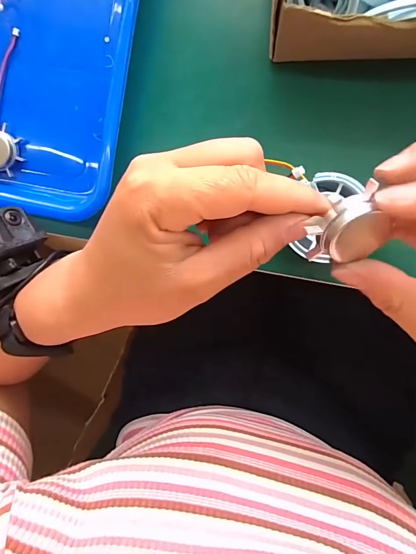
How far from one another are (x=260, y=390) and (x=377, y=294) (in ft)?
0.812

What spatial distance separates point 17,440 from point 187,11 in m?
0.368

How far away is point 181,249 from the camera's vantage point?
15.2 centimetres

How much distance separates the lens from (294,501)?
223mm

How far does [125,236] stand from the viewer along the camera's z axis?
0.469 feet

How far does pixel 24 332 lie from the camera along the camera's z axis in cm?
20.8

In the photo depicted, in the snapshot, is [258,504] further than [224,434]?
No

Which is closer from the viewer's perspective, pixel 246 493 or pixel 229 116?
pixel 246 493

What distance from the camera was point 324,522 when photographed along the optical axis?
0.708ft

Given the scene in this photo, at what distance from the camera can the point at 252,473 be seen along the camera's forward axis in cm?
23.2

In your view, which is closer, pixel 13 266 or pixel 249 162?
pixel 249 162

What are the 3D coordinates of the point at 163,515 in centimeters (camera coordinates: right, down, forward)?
(-2.5, 12.6, 20.0)

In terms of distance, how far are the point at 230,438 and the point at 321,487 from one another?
0.062 meters

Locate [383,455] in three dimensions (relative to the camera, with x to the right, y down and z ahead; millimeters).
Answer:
(199, 198, 428)

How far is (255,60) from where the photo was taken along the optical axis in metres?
0.256

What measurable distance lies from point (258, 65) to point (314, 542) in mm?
312

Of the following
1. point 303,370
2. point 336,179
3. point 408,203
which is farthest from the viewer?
point 303,370

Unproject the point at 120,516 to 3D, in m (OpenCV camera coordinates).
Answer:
(-0.048, 0.125, 0.198)

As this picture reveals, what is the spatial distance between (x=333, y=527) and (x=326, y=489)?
2.2 centimetres

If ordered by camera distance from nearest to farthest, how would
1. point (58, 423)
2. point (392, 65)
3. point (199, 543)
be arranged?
1. point (199, 543)
2. point (392, 65)
3. point (58, 423)

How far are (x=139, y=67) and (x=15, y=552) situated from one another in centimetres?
30.8

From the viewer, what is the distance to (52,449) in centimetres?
98.1

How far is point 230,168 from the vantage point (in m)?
0.139
